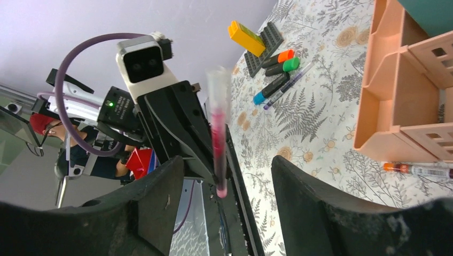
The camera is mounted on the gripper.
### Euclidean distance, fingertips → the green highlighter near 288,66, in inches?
Close to 15.7 in.

